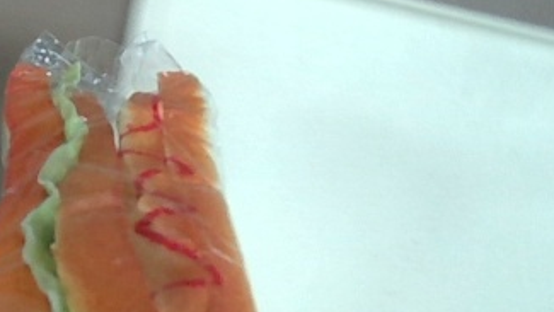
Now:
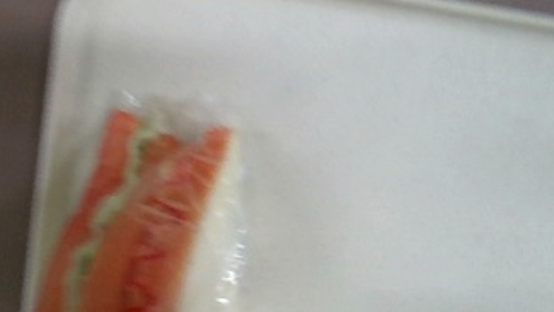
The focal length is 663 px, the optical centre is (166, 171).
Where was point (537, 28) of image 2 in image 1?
[479, 25]
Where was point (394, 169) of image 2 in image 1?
[373, 123]
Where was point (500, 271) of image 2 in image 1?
[444, 201]
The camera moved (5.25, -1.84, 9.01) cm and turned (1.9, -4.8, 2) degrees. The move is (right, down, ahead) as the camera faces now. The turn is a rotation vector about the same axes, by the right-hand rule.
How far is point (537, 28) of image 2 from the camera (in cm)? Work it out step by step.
Same point in image 1: (479, 25)
Lens distortion: small
With the camera's turn undone = (479, 25) rotated by (-1.9, 4.8, -2) degrees = (542, 30)
Shift in x = 542 - 537 = 5 px, too small to triangulate
Estimated depth ≈ 25.7 cm
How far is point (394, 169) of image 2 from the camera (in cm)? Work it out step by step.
Same point in image 1: (373, 123)
Lens distortion: small
With the camera's turn undone = (373, 123) rotated by (-1.9, 4.8, -2) degrees = (434, 136)
Shift in x = 434 - 394 = 40 px
Pixels from centre = 434 - 166 = 268 px
Depth = (focal length * move right - pixels from centre * move ahead) / shift = (663 * 5.25 - 268 * 9.01) / 40 = (3480.75 - 2414.68) / 40 = 1066.07 / 40 = 26.7 cm
